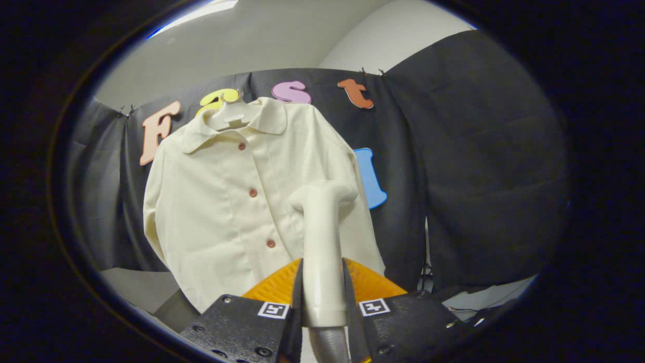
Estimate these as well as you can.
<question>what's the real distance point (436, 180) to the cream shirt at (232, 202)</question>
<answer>957 millimeters</answer>
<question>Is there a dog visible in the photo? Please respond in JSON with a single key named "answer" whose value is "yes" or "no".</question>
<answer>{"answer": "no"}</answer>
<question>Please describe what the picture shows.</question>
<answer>The picture shows a gripper holding a cream-coloured handheld object in front of a cream button-up shirt, which hangs before a black cloth with colourful letters.</answer>
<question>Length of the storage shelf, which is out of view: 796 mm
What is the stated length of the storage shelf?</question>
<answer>796 mm</answer>
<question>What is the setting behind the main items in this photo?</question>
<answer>The backdrop is a black cloth decorated with colourful letters, with a pale wall or ceiling above it.</answer>
